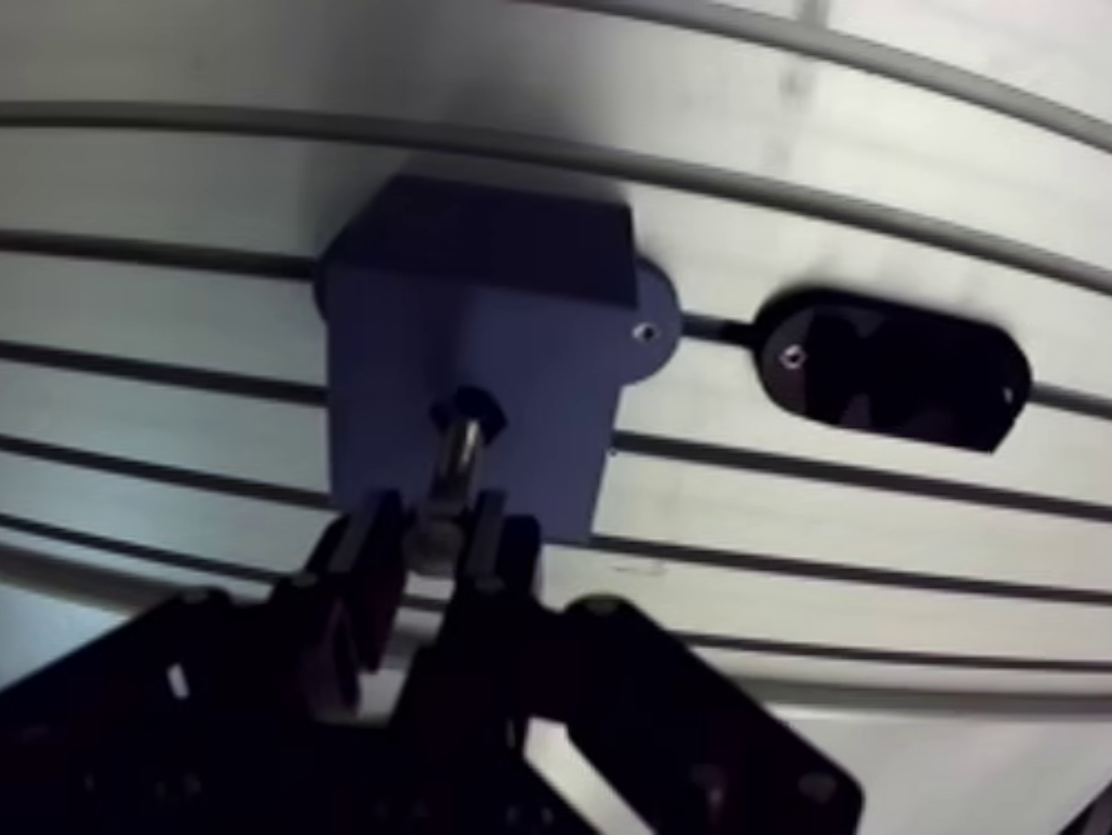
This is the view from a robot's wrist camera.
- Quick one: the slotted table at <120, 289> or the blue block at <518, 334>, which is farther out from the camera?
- The slotted table
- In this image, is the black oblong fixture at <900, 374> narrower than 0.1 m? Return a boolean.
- True
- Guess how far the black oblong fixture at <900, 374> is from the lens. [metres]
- 0.268 m
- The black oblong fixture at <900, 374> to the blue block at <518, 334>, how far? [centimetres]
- 13.6 cm
